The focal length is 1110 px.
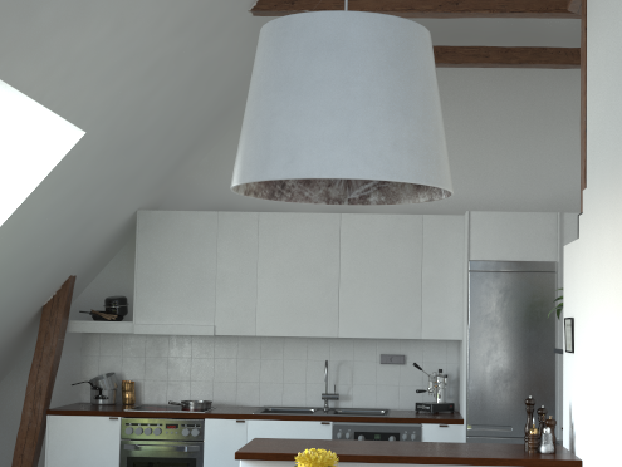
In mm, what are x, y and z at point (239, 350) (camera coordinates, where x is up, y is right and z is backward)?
(-899, -545, -8569)

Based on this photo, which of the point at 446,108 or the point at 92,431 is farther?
the point at 446,108

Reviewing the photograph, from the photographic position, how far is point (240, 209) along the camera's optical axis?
341 inches

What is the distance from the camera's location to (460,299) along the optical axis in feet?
26.3

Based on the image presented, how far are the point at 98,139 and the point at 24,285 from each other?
141 centimetres

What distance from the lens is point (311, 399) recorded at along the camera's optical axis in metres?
8.49

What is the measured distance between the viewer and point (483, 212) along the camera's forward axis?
7.76 m

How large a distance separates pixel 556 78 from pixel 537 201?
97 centimetres

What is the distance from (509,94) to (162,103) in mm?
2945

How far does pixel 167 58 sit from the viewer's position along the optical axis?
21.2 feet

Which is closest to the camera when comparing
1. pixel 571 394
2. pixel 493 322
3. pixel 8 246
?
pixel 571 394

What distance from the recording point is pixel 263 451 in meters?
5.50

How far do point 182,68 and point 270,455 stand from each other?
8.37 feet

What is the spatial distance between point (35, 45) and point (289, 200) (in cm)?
181

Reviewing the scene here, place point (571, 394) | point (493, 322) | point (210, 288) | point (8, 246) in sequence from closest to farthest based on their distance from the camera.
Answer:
point (571, 394) → point (8, 246) → point (493, 322) → point (210, 288)

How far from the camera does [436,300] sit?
26.3 ft

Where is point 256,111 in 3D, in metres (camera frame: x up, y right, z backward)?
(0.37, -0.16, -3.34)

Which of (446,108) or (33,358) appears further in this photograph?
(446,108)

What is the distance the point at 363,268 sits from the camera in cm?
809

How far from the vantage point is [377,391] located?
846 cm

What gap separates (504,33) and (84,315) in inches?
154

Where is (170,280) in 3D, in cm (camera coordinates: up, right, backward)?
(-34, -102, -820)

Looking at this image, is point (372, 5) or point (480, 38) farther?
point (480, 38)
